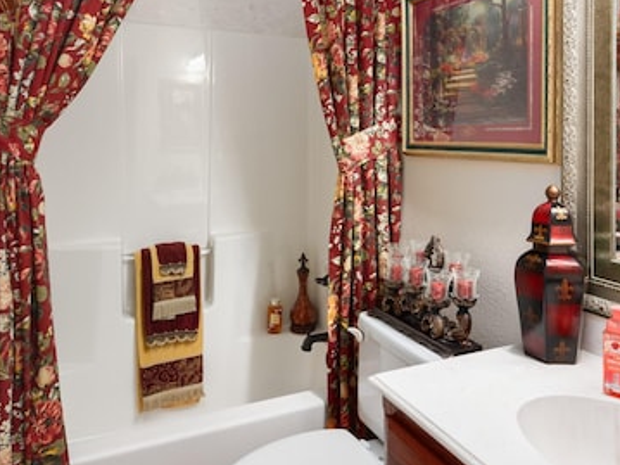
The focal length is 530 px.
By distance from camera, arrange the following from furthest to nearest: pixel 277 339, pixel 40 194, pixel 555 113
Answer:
pixel 277 339
pixel 40 194
pixel 555 113

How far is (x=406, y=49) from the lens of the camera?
1902 mm

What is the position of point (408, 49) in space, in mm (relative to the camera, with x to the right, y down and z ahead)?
(367, -682, 1897)

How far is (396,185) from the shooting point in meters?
1.99

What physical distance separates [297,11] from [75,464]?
2.10 meters

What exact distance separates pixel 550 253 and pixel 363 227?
82 cm

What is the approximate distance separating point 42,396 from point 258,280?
1185mm

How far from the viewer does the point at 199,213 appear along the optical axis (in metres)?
2.53

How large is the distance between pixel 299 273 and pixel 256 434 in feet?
3.05

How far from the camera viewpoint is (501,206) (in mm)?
1550

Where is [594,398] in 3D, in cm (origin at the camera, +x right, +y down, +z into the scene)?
(57, 33, 106)

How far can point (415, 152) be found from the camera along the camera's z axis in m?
1.91

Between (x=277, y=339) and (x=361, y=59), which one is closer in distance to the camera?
(x=361, y=59)

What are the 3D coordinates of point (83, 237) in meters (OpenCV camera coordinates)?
(-0.94, 0.01, 2.32)

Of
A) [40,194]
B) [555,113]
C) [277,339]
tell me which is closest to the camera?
[555,113]

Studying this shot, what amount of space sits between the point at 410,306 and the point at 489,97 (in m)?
0.71

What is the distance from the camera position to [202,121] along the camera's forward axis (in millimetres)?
2472

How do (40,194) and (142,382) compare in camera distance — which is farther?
(142,382)

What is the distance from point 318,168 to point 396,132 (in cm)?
75

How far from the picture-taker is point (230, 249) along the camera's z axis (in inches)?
102

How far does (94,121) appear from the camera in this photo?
2.28m

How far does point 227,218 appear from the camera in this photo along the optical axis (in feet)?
8.50
